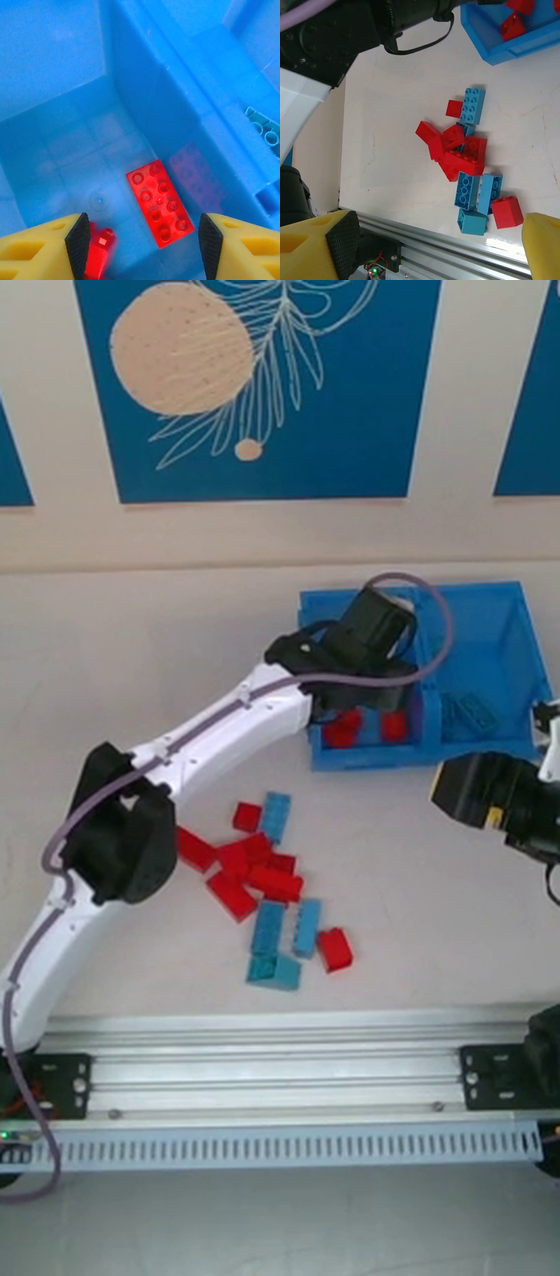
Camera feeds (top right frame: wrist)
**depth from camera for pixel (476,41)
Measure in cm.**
33.6 cm

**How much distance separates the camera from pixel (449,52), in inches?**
19.0 in

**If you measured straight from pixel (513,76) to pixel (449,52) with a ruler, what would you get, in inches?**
6.5 in

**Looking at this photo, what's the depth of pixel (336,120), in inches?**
35.1 in

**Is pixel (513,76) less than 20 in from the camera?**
yes

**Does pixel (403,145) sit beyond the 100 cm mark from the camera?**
no

